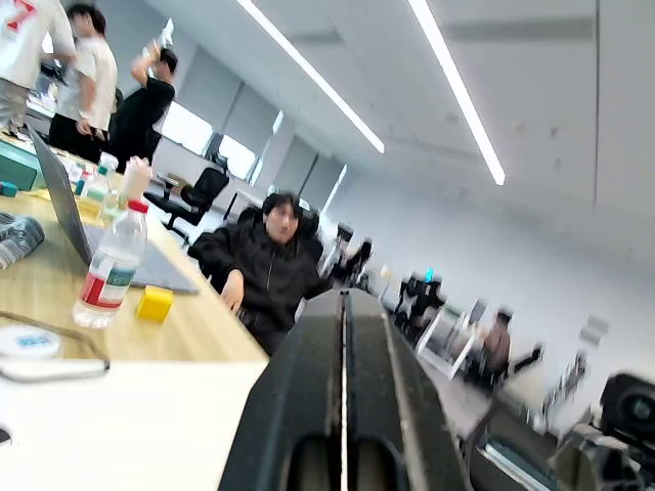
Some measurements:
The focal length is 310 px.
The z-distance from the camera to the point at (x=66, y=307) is 53.9 centimeters.
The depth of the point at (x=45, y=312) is 50.2 centimeters.
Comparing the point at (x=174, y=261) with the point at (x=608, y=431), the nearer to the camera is the point at (x=608, y=431).
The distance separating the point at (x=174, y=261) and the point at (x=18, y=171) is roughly 47.4 centimeters.
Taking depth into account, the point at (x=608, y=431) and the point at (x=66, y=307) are 73.3 centimeters apart.
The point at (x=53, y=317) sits 49.9 centimeters from the camera.
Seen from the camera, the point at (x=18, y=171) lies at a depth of 85.9 centimeters.
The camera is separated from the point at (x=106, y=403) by 38.9 centimeters.
